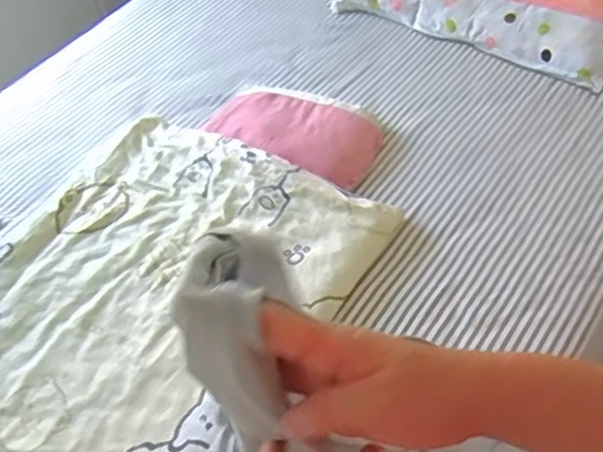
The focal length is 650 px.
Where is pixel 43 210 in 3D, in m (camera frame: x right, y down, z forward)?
(-0.491, -0.030, 1.373)

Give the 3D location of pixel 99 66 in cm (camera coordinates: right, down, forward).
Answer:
(-49.1, -40.0, 173.2)

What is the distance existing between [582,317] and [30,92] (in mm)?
1428

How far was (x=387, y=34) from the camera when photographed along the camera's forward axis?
1598 mm

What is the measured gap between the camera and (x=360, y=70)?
1.561m

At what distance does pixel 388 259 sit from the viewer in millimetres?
1164

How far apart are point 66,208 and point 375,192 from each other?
23.90 inches

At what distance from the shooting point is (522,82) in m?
1.418

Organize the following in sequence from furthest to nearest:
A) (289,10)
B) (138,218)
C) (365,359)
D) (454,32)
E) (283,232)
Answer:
(289,10) > (454,32) > (138,218) > (283,232) > (365,359)

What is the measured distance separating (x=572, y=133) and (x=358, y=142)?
47.4 centimetres

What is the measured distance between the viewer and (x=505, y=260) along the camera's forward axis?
1.098 meters

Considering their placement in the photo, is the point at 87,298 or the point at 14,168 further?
the point at 14,168

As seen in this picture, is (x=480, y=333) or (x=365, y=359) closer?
(x=365, y=359)

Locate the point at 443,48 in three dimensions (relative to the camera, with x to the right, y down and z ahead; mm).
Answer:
(346, -430, 1524)

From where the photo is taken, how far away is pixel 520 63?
1.424 m

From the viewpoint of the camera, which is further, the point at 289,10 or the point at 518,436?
the point at 289,10

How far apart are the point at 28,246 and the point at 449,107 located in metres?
0.912

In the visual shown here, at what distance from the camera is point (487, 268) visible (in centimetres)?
109.9

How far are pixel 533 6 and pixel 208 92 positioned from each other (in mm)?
796

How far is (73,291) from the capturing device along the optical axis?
1248mm

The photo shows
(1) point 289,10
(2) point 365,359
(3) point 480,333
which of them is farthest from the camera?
(1) point 289,10

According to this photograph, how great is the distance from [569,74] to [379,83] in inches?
17.27

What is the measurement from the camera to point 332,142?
52.32 inches
